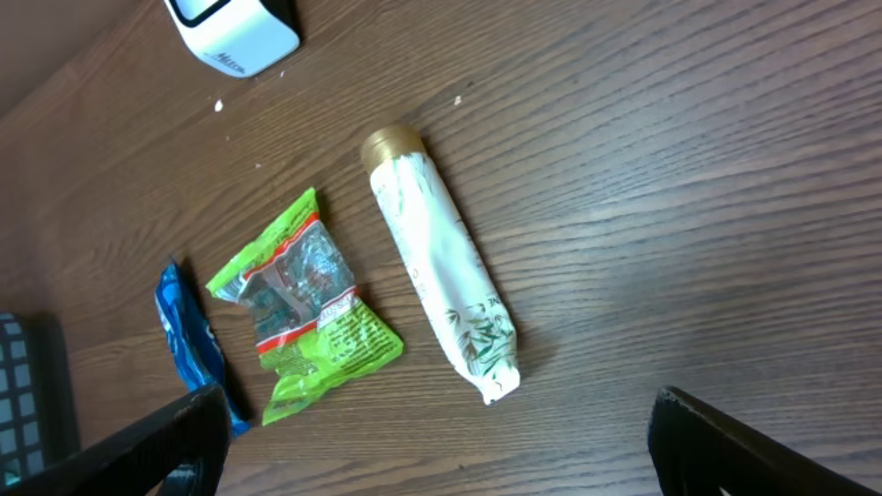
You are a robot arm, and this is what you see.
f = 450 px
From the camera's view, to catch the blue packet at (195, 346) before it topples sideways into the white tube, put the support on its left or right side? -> right
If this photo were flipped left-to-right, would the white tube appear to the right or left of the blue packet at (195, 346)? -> left
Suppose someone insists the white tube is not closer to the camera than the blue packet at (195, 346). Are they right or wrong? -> wrong
